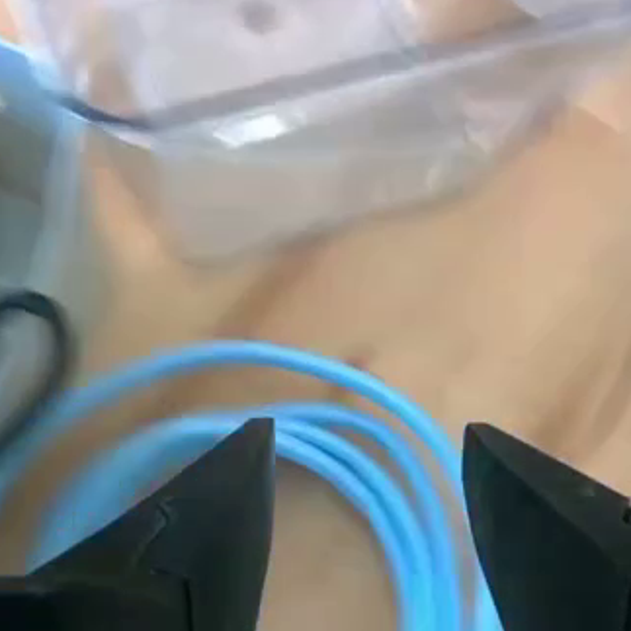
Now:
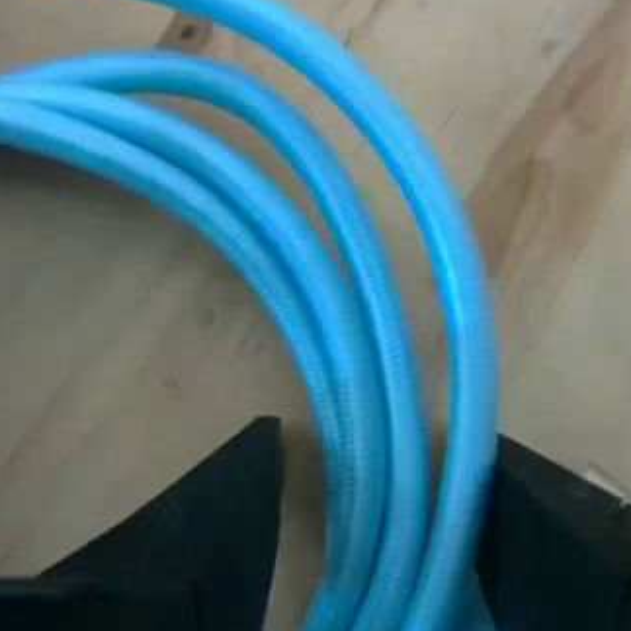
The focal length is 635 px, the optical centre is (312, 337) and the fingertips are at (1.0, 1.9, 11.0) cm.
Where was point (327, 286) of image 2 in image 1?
[419, 542]
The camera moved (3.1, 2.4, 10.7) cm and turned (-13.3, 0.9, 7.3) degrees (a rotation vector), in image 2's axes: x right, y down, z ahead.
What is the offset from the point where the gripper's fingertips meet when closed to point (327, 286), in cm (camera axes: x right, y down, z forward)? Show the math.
In image 1: (419, 542)
Lens distortion: small
Corrected for the turn = (419, 542) rotated by (13.3, -0.9, -7.3) degrees = (419, 374)
Shift in x = 419 - 327 = 92 px
Pixels from centre = 419 - 312 = 107 px
Depth = (focal length * move right - pixels from centre * move ahead) / shift = (635 * 3.1 - 107 * 10.7) / 92 = (1968.5 - 1144.9) / 92 = 823.6 / 92 = 9.0 cm
Right of the camera = (x - centre x) * depth / focal length = (327 - 312) * 9.0 / 635 = 0.2 cm
Down from the camera = (y - centre y) * depth / focal length = (286 - 337) * 9.0 / 635 = -0.7 cm
Offset = (right, down, depth) - fingertips = (0.2, -0.7, 9.0) - (1.0, 1.9, 11.0) = (-0.8, -2.6, -2.0) cm
Would the fingertips close on that exact spot? no
